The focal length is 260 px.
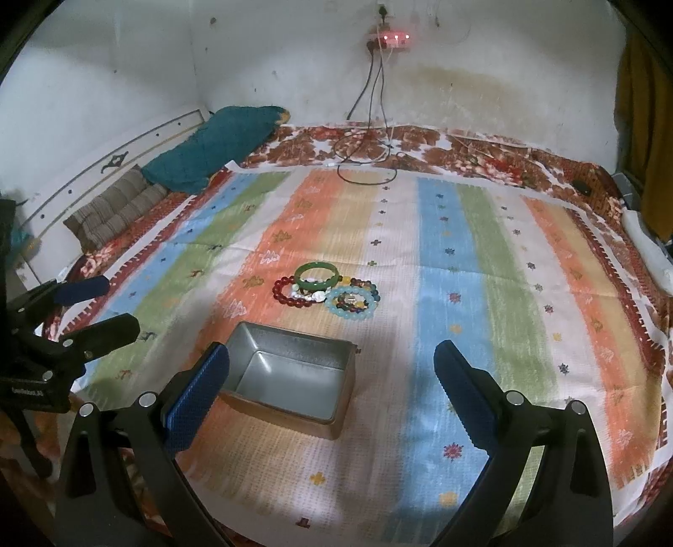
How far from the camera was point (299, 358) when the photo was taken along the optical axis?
30.6 centimetres

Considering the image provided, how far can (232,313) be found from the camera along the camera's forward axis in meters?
0.374

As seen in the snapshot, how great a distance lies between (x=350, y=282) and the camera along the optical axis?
41.4 cm

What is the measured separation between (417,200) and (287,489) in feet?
2.026

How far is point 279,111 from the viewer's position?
0.987 metres

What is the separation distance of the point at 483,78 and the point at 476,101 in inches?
4.40

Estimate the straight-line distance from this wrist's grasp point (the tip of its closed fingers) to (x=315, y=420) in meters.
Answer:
0.121

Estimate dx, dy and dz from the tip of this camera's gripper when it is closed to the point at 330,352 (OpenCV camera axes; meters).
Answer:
(-0.007, 0.048, 0.148)

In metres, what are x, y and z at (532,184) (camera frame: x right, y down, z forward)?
(0.672, -0.310, 0.655)

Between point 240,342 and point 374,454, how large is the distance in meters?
0.200

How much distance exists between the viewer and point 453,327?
335 mm

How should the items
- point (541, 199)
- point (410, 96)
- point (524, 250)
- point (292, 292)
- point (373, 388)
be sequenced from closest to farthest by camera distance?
1. point (373, 388)
2. point (292, 292)
3. point (524, 250)
4. point (541, 199)
5. point (410, 96)

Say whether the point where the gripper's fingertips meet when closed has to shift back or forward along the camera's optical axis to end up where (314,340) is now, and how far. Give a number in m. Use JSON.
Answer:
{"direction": "forward", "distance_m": 0.146}

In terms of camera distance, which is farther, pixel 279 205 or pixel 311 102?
pixel 311 102

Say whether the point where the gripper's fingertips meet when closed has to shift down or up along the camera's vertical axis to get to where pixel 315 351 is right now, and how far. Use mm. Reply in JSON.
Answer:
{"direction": "down", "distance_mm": 51}

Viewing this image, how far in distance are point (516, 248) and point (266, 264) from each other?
50.9 centimetres

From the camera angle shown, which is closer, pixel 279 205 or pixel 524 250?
pixel 524 250

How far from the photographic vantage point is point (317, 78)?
864 mm

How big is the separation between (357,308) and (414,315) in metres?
0.083

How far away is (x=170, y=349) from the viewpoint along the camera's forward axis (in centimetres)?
32.5

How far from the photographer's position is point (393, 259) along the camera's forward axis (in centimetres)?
44.5

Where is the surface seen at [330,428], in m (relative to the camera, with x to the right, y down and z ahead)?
(-0.005, 0.140, 0.209)

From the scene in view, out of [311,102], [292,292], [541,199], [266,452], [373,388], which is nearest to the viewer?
[266,452]

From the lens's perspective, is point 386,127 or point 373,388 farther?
point 386,127

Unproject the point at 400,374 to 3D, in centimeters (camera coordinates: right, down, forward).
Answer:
(7.8, 12.0, 29.2)

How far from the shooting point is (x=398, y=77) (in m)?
0.776

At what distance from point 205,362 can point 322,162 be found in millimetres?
823
